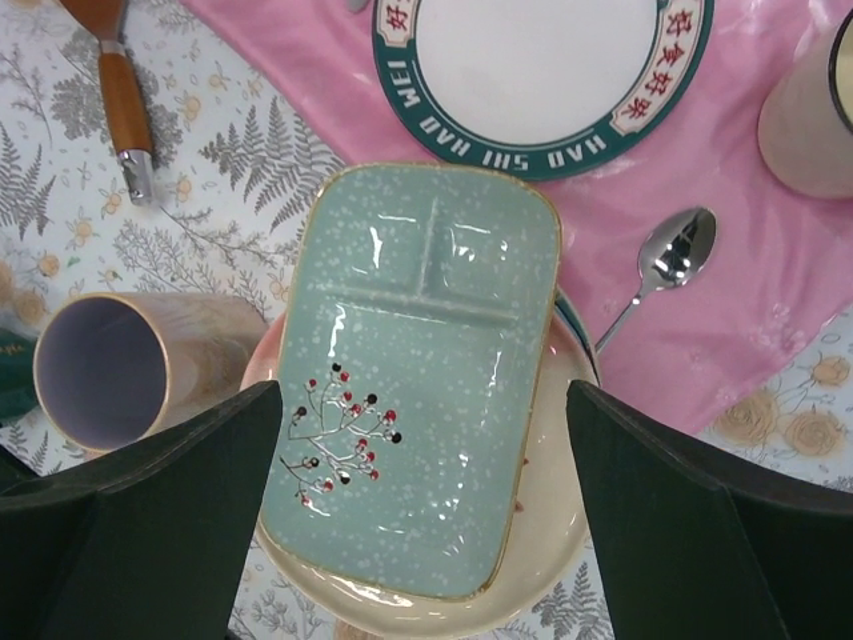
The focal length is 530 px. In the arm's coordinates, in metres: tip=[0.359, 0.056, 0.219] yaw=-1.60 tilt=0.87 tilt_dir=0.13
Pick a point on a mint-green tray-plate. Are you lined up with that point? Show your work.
Mint-green tray-plate: at (419, 314)
Where the gripper would land, going straight down: (467, 361)
Gap right in the image ≈ -0.025 m
Gap up in the image ≈ 0.023 m
Image right, in the arm's axes = (cos(yaw), sin(yaw)) = (cos(-1.60), sin(-1.60)) = (-0.029, -1.000)
Image up, in the arm's axes = (-sin(yaw), cos(yaw)) = (1.000, -0.029)
Move = gap right * image right + gap up * image up = -0.025 * (-0.029, -1.000) + 0.023 * (1.000, -0.029) = (0.024, 0.024) m
Target = tip + move = (0.359, 0.056) + (0.024, 0.024) = (0.383, 0.080) m
Distance to move = sqrt(0.024^2 + 0.024^2) = 0.034 m
Lined up (within 0.02 m)? 0.034 >= 0.02, so no
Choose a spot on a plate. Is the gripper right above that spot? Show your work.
Plate: at (543, 90)
Where the gripper would land, going straight down: (467, 361)
Gap right in the image ≈ 0.039 m
Gap up in the image ≈ 0.164 m
Image right, in the arm's axes = (cos(yaw), sin(yaw)) = (cos(-1.60), sin(-1.60)) = (-0.029, -1.000)
Image up, in the arm's axes = (-sin(yaw), cos(yaw)) = (1.000, -0.029)
Move = gap right * image right + gap up * image up = 0.039 * (-0.029, -1.000) + 0.164 * (1.000, -0.029) = (0.163, -0.044) m
Target = tip + move = (0.359, 0.056) + (0.163, -0.044) = (0.522, 0.012) m
Distance to move = sqrt(0.163^2 + (-0.044)^2) = 0.169 m
Lined up (within 0.02 m)? 0.169 >= 0.02, so no
